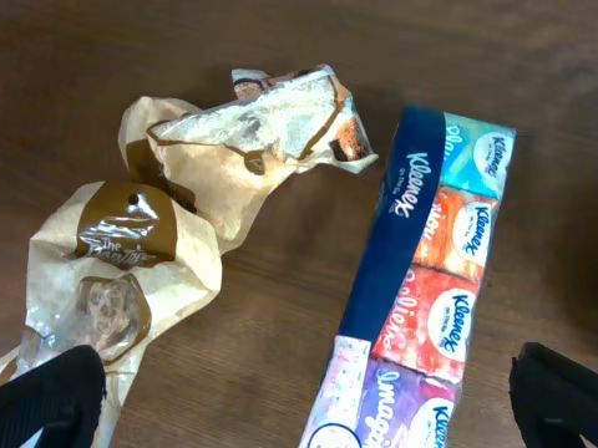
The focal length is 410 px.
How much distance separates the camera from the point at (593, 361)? roughly 25.1 centimeters
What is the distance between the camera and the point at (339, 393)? roughly 19.7 centimeters
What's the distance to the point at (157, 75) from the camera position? roughly 35.4 centimeters
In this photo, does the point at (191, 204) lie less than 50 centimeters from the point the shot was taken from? yes
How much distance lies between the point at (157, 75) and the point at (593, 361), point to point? roughly 39.5 centimeters
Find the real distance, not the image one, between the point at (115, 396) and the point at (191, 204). roughly 12.6 centimeters
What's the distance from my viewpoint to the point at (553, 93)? roughly 32.9 centimeters
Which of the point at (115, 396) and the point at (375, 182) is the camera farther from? the point at (375, 182)
